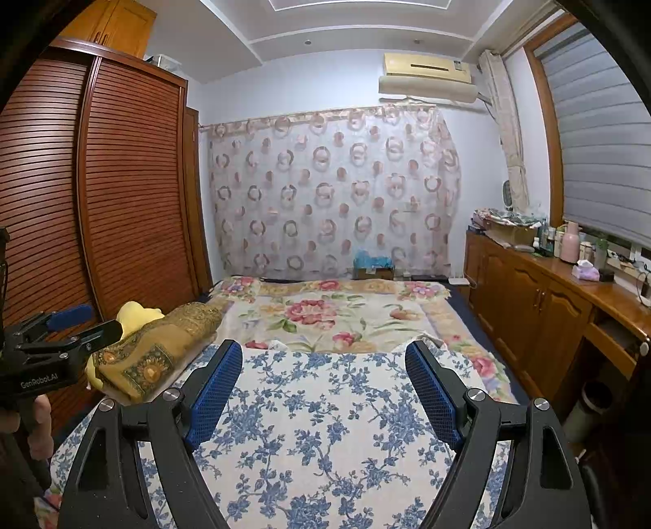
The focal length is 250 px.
more remote of pixel (167, 285) and pixel (454, 118)	pixel (454, 118)
pixel (468, 293) depth value	7 feet
pixel (232, 81) observed depth	6 feet
measured distance pixel (454, 118) to pixel (348, 60)	3 feet
pixel (348, 60) depth value	5 feet
measured distance pixel (177, 337) to pixel (232, 81)	8 feet
viewer distance to pixel (339, 252)	7 feet
direct distance pixel (167, 285)–pixel (468, 293)	7 feet
